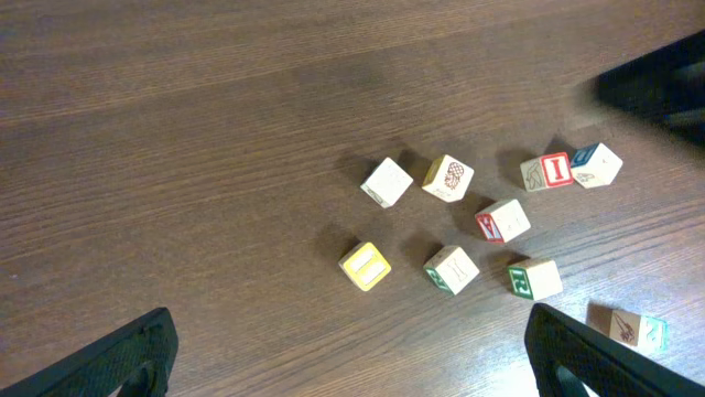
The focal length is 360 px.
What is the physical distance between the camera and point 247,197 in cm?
31.2

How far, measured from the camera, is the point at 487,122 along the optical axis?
36.2 cm

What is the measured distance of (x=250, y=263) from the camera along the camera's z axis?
306mm

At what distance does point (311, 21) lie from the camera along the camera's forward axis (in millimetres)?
343

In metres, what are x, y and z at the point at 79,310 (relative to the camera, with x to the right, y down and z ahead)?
(-0.217, 0.087, 0.280)

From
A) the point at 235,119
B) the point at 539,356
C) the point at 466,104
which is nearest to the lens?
the point at 539,356

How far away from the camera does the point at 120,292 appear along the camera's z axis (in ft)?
0.939

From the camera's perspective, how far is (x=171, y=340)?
0.305ft

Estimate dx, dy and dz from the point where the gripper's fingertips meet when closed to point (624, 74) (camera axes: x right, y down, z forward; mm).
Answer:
(148, -102, 98)

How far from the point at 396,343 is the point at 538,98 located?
289 mm

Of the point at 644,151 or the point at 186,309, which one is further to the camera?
the point at 644,151

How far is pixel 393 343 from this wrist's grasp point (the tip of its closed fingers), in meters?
0.246

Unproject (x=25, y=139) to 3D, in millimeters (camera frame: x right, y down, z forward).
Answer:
(-267, -49, 288)

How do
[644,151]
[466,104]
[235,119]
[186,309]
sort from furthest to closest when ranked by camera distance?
[644,151] → [466,104] → [235,119] → [186,309]

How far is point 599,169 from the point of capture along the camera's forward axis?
34.2 centimetres

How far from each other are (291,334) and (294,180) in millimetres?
134

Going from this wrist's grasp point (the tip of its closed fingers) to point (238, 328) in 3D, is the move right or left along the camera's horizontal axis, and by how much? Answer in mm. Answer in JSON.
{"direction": "left", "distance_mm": 96}

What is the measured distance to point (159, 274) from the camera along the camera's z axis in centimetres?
29.3

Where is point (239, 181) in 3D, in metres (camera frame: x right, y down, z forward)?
(-0.100, -0.016, 0.313)

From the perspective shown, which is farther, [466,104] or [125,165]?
[466,104]

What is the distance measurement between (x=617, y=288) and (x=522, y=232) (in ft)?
0.466

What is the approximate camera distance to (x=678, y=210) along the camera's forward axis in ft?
1.276

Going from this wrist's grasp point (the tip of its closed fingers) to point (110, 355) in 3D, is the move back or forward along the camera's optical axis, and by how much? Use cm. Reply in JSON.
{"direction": "back", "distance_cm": 2.5}

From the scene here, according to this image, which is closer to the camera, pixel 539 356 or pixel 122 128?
pixel 539 356

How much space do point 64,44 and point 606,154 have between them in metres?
0.502

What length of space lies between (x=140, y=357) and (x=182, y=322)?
24.0 cm

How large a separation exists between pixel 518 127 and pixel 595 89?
0.525ft
